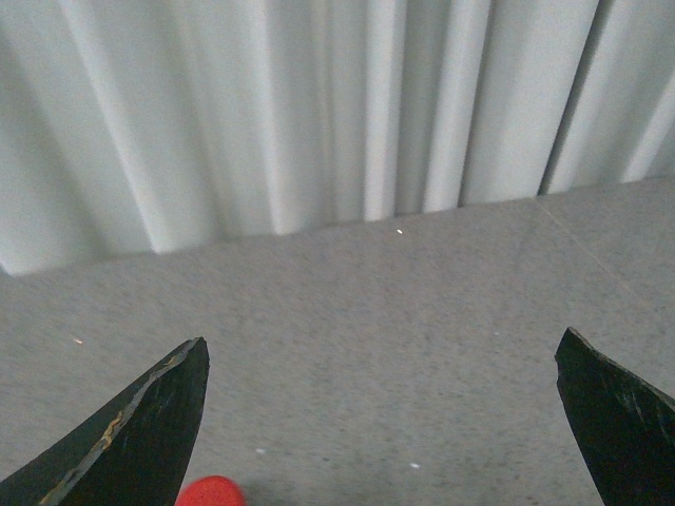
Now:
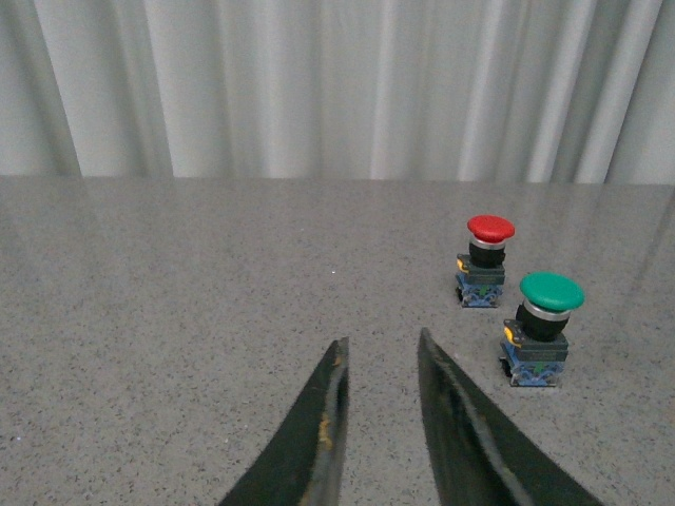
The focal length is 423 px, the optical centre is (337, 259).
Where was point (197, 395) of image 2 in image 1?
out of view
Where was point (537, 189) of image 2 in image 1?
[371, 244]
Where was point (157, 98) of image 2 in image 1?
out of view
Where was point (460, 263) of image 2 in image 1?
out of view
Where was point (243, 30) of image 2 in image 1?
out of view
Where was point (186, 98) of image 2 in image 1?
out of view
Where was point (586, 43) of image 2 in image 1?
[404, 54]
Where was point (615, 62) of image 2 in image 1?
[443, 76]
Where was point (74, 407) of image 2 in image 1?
out of view
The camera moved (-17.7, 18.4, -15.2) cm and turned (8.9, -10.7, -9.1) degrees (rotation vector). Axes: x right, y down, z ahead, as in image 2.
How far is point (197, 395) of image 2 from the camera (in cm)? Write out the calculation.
Same point in image 1: out of view, so can't triangulate
Depth: about 28.9 cm
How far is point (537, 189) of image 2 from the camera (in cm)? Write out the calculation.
Same point in image 1: (371, 244)
Lens distortion: small
Corrected for the turn = (371, 244) rotated by (-8.9, 10.7, 9.1) degrees = (450, 323)
Shift in y = 323 - 189 = 134 px
Pixels from centre = 323 - 259 = 64 px
Depth = (focal length * move down - pixels from centre * move ahead) / shift = (423 * 18.4 - 64 * (-15.2)) / 134 = (7783.2 - (-972.8)) / 134 = 8756 / 134 = 65.3 cm
